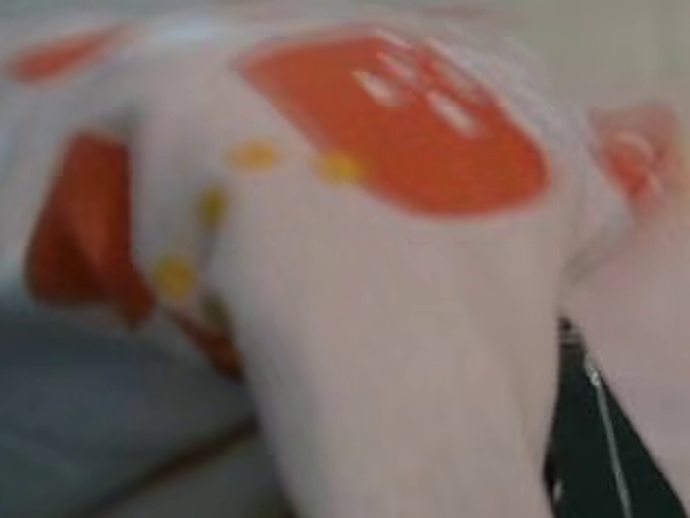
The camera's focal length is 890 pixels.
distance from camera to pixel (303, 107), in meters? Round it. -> I'd say 0.08 m.
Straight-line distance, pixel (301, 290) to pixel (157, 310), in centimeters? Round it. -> approx 2 cm
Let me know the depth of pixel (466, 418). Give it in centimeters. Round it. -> Maybe 7 cm.
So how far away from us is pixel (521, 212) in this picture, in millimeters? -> About 77 mm.
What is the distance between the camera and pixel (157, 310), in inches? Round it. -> Roughly 4 in.
